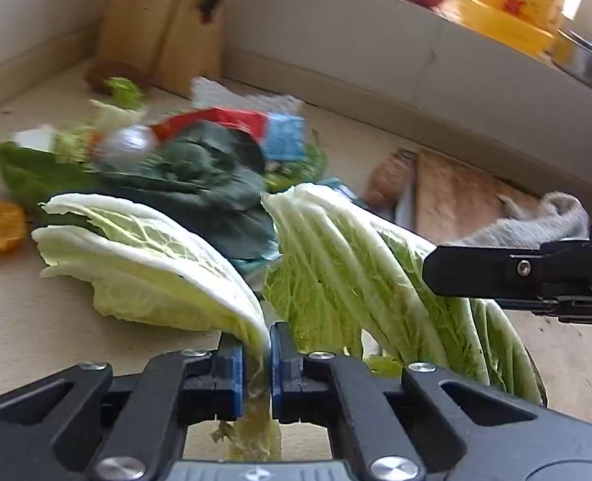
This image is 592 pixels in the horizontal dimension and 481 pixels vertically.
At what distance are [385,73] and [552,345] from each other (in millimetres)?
386

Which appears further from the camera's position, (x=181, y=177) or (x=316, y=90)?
(x=316, y=90)

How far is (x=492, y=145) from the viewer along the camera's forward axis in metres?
0.57

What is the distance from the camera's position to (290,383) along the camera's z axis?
10.1 centimetres

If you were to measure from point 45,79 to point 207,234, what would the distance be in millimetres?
381

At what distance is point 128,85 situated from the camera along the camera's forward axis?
38.0 centimetres

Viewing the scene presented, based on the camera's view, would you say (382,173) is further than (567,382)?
Yes

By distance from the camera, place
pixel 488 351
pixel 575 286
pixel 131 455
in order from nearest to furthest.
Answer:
pixel 131 455 → pixel 575 286 → pixel 488 351

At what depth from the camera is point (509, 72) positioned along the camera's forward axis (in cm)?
52.0

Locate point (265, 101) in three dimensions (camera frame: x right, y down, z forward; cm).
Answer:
(-3.1, -14.7, 47.8)

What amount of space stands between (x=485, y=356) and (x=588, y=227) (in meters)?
0.38

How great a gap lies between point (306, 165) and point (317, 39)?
0.23 m

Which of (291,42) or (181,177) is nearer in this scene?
(181,177)

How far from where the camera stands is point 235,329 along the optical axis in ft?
0.42

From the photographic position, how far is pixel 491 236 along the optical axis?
1.262 feet

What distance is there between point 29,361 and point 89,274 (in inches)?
5.89

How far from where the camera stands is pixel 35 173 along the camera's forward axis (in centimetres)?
31.0

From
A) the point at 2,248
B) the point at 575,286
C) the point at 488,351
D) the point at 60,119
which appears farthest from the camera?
the point at 60,119

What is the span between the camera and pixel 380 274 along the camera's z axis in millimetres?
170

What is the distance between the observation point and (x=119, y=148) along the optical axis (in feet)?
1.07

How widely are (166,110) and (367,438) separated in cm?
48.5

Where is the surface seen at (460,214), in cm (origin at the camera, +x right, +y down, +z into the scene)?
(16.2, -2.5, 44.0)

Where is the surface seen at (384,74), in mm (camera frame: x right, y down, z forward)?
(116, -210, 563)
